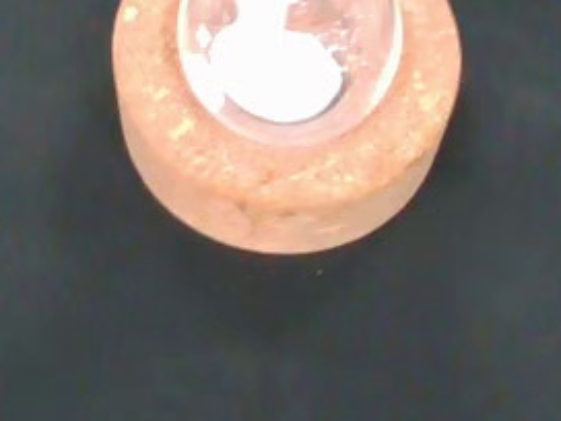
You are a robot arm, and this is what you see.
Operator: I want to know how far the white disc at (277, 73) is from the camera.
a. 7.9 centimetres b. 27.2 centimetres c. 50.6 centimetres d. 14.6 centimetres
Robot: b
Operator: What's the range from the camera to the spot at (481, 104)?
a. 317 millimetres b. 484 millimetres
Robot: a
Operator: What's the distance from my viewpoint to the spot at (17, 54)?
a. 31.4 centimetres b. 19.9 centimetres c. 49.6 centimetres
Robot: a
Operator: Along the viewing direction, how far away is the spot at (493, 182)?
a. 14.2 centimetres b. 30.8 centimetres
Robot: b
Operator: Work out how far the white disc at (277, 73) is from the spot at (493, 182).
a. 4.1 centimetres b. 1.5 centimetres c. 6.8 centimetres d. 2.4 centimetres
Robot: c
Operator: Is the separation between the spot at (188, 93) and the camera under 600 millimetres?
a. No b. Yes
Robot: b
